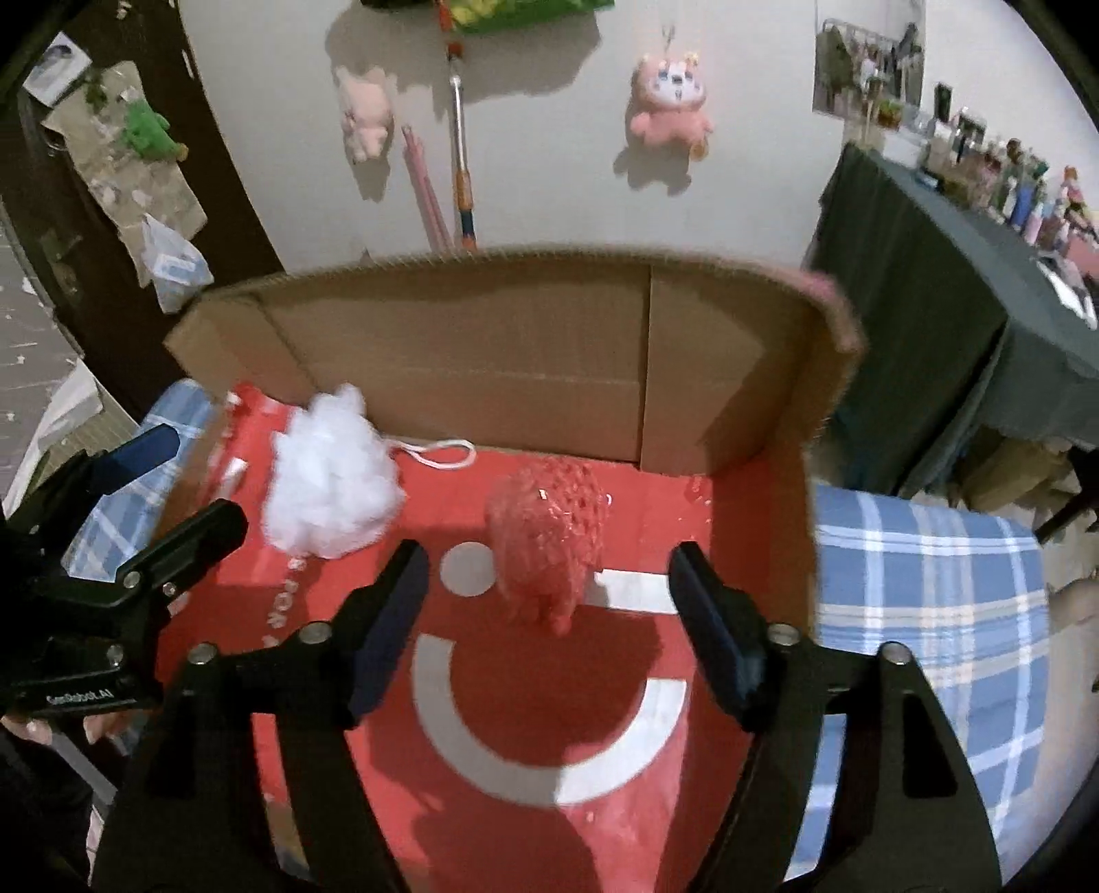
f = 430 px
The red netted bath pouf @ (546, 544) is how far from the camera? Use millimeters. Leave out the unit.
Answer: 181
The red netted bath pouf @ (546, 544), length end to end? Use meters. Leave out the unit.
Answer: 0.08
